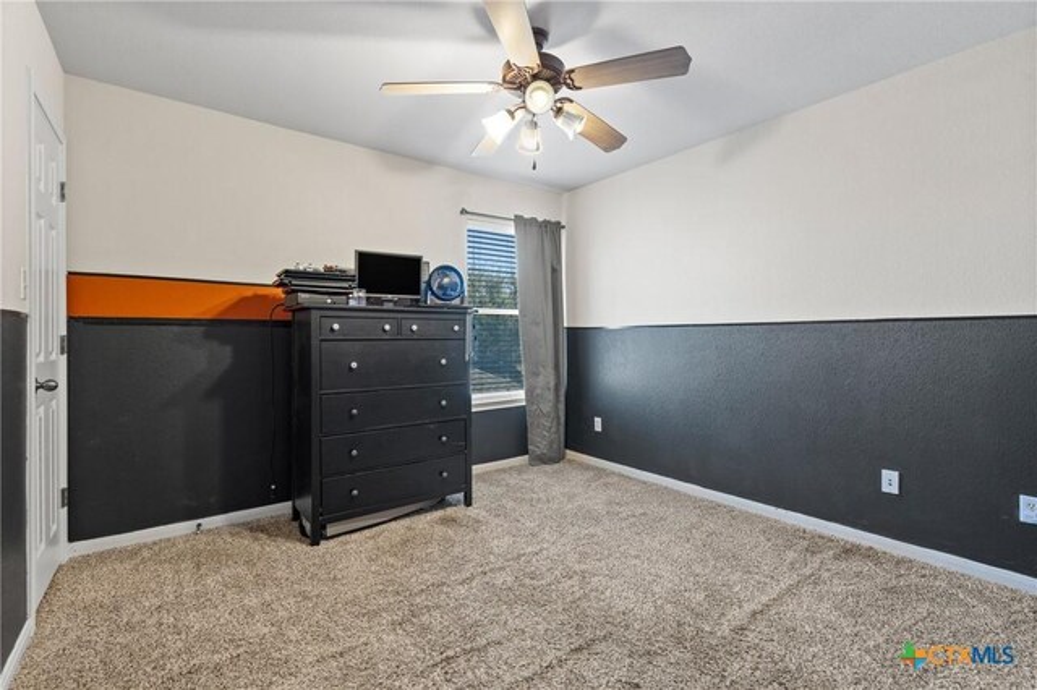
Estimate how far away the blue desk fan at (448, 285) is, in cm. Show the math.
Opposite edges: (426, 283), (465, 283)
Actual size ≈ 26.2 cm
Size in the image = 465 - 426 = 39 px
Focal length ≈ 490 px
Distance = focal length · actual size / size in the image = 490 · 26.2 / 39 = 329.2 cm
